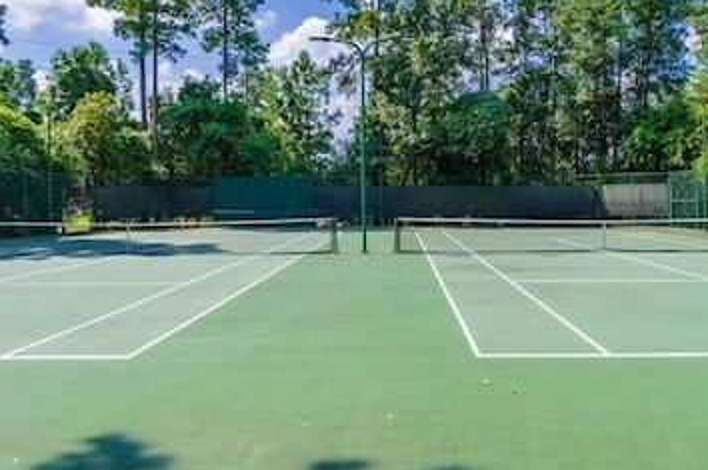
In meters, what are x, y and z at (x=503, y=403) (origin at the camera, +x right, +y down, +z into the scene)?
(1.07, 1.19, 5.01)

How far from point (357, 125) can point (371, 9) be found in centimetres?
677

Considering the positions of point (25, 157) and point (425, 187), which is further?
point (425, 187)

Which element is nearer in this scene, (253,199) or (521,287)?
(521,287)

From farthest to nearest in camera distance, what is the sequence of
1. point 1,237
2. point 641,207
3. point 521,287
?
1. point 641,207
2. point 1,237
3. point 521,287

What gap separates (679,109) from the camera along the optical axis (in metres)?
36.7

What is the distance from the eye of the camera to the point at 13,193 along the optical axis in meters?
28.1

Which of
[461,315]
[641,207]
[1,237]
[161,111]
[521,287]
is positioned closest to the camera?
[461,315]

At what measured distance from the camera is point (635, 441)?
425 centimetres

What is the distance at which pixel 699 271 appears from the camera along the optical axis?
13.7 m

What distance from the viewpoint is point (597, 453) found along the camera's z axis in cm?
406

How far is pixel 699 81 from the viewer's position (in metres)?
37.1

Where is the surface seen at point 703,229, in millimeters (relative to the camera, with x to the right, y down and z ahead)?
(14591, -300, 28820)

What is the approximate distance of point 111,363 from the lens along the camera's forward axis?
6.30 meters

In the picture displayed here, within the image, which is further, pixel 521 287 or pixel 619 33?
pixel 619 33

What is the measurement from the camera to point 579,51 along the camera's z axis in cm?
3763

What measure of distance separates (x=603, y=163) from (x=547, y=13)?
959 centimetres

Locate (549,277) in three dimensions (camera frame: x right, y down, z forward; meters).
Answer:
(3.65, 0.76, 12.93)

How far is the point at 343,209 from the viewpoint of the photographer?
117 feet

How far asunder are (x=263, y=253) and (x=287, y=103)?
30.4 m

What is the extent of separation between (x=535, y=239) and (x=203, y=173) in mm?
20577

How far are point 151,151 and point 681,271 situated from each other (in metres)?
30.8

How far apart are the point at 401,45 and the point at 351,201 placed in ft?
30.6
